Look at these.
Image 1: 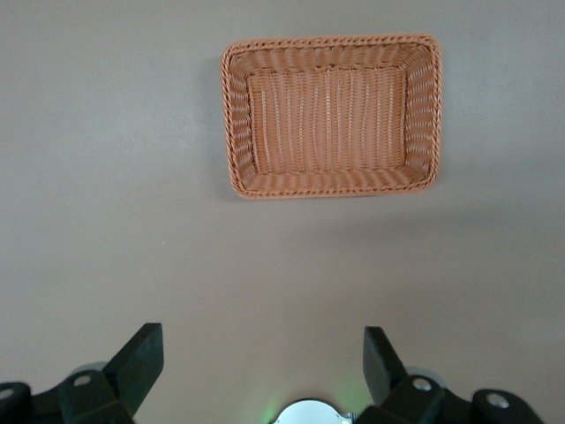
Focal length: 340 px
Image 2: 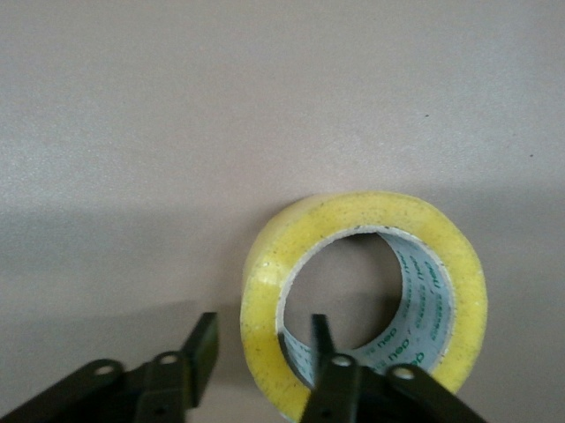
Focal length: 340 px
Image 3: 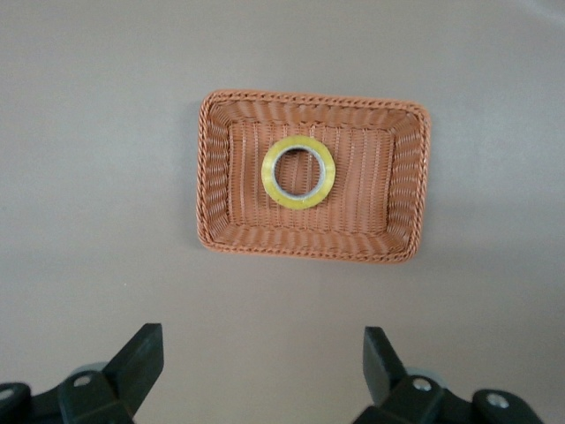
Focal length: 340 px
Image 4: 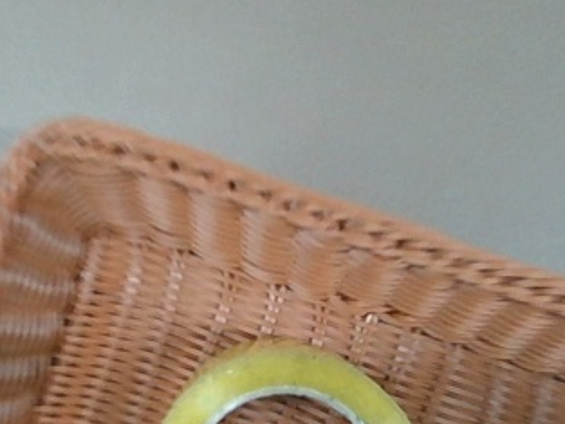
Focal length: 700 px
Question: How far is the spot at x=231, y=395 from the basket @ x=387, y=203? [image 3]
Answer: 45.1 centimetres.

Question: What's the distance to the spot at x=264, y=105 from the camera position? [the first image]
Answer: 59.5 centimetres.

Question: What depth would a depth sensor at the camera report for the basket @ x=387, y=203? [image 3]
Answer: 57.9 centimetres.

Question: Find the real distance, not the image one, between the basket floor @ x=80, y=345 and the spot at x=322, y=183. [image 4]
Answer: 14.2 centimetres.

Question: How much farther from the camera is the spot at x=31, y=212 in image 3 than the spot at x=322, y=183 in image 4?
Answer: 24.8 centimetres.

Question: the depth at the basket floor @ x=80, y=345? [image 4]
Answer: 32.8 centimetres.

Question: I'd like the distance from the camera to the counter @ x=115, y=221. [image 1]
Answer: 64.0 centimetres.

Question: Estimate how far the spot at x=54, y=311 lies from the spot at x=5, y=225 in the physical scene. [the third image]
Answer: 17.5 centimetres.

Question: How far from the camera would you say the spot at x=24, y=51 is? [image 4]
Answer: 34.4 centimetres.

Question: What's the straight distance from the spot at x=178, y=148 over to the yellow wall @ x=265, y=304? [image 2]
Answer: 9.4 centimetres.

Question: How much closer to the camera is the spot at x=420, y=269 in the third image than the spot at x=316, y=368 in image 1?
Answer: 11.0 centimetres.

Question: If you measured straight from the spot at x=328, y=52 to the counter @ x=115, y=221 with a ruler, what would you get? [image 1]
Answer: 48.4 centimetres.

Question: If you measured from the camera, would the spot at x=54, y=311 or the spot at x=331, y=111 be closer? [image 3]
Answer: The spot at x=331, y=111.

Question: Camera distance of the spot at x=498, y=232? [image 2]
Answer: 20.1 centimetres.

